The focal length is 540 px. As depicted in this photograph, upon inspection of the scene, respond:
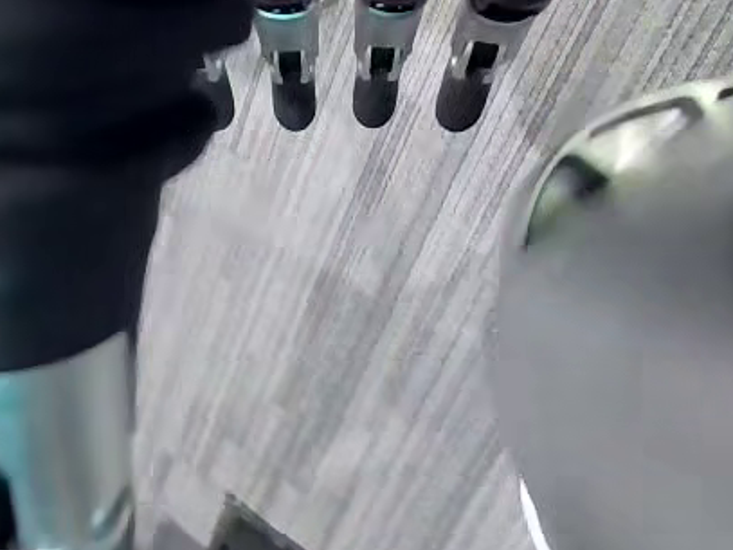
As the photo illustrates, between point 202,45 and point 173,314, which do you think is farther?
point 173,314

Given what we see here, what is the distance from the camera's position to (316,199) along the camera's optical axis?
669 millimetres

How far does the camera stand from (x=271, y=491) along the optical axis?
0.790 metres

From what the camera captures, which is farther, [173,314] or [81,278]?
[173,314]

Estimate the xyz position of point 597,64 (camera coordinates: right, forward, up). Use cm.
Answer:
(21.8, 55.1, 20.3)

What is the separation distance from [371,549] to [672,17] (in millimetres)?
688

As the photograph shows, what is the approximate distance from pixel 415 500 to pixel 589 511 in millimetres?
547

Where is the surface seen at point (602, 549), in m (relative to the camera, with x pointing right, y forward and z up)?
(0.076, 0.201, -0.090)

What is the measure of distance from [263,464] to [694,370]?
2.278ft

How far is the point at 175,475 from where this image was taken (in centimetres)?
84.2

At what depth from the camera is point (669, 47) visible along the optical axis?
528 mm

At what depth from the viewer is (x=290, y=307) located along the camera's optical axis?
2.343ft

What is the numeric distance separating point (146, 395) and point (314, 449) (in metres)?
0.284

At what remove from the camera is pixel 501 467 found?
2.195 feet

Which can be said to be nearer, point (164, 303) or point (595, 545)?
point (595, 545)

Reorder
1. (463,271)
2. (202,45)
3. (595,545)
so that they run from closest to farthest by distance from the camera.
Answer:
(202,45) → (595,545) → (463,271)

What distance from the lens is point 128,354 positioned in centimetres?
7.2

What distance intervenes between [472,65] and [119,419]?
0.406 feet

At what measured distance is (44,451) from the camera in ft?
0.211

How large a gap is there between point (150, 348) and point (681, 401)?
0.754 metres

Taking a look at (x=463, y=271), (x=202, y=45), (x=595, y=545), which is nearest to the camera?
(x=202, y=45)

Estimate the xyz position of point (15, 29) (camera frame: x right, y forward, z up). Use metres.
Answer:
(-0.030, 0.042, 0.021)

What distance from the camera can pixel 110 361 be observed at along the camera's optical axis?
67 mm
